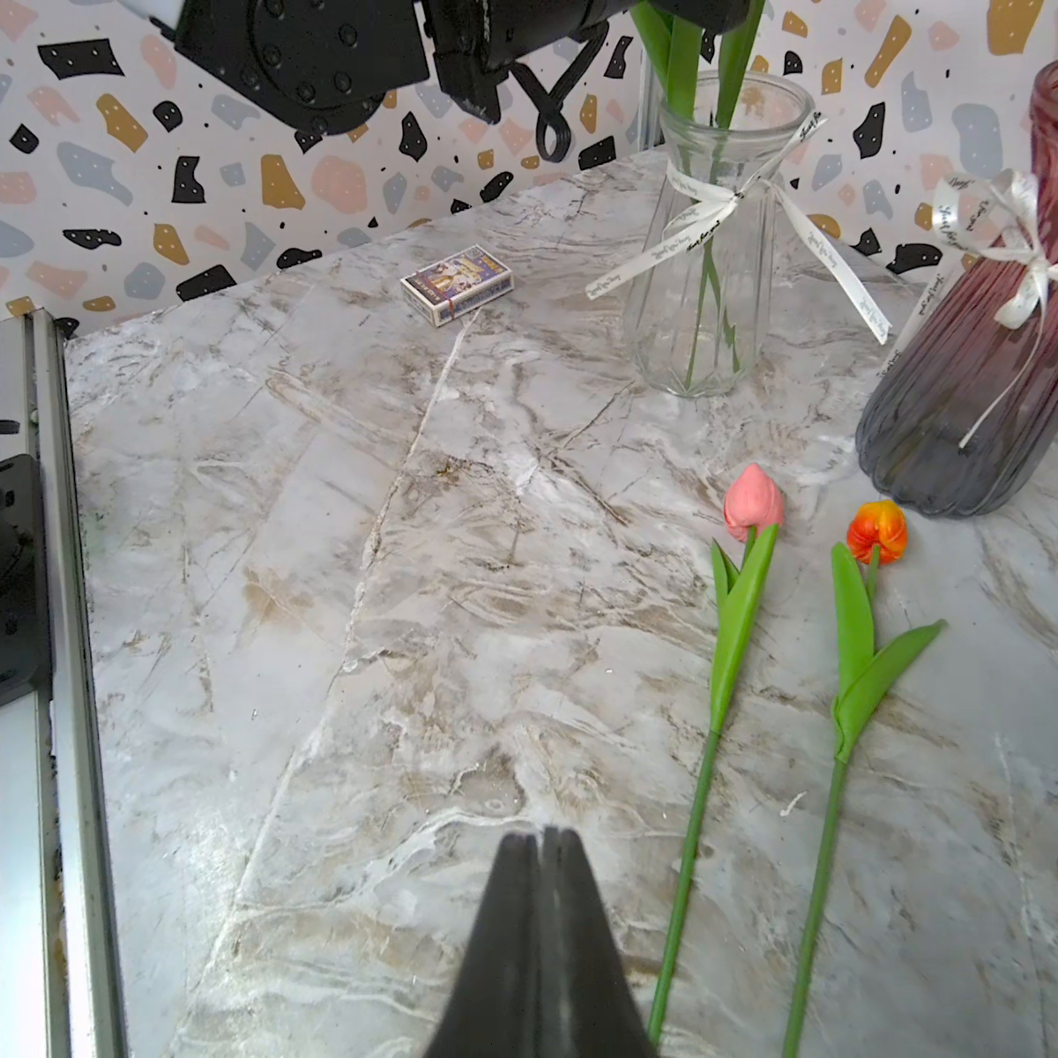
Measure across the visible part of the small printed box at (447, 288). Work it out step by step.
True size ≈ 9.2 cm
Opposite edges: (415, 304), (501, 262)
Size in the image = √((501 - 415)² + (304 - 262)²) = 96 px
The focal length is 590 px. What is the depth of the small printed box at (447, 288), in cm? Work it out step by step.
Depth = focal length × true size / size in the image = 590 × 9.2 / 96 = 56.5 cm
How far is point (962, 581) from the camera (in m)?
0.366
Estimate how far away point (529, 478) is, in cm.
43.0
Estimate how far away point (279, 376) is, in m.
0.506
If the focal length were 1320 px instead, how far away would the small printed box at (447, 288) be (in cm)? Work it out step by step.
Depth = focal length × true size / size in the image = 1320 × 9.2 / 96 = 126.5 cm
